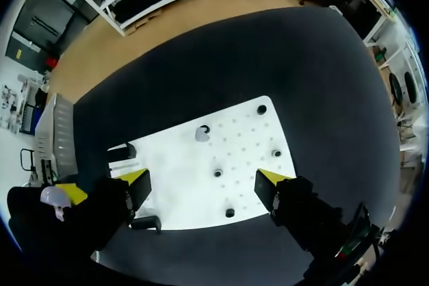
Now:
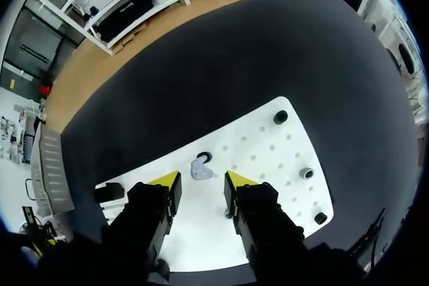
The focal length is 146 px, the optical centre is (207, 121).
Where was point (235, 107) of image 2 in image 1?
[231, 98]
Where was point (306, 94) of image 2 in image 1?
[286, 97]
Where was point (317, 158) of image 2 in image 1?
[287, 144]
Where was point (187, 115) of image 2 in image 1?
[195, 99]
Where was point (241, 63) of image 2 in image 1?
[241, 67]
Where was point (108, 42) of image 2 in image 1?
[122, 22]
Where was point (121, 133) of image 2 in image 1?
[140, 106]
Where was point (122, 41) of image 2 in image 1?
[135, 24]
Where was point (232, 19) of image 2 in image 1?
[241, 29]
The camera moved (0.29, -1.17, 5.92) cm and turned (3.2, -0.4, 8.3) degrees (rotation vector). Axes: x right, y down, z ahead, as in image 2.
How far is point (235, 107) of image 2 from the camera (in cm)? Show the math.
In image 1: (231, 98)
Lens distortion: small
Without the rotation = (231, 98) rotated by (-3.2, 0.4, -8.3) degrees = (229, 103)
Disparity in x = 229 - 235 = -6 px, too small to triangulate
Depth by eye: about 14.8 cm
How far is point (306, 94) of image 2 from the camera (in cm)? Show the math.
In image 1: (286, 97)
Lens distortion: too large to triangulate
Depth by eye: about 13.2 cm
